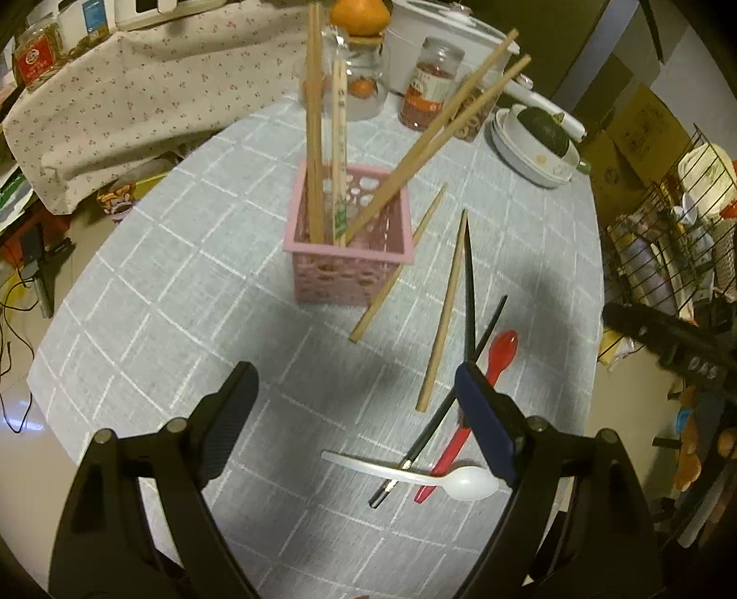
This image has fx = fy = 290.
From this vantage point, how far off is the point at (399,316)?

10.1 in

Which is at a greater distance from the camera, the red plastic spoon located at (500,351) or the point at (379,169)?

the red plastic spoon located at (500,351)

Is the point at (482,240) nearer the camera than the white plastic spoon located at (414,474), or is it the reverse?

the white plastic spoon located at (414,474)

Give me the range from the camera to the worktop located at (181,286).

8.7 in

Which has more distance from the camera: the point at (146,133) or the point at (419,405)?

the point at (146,133)

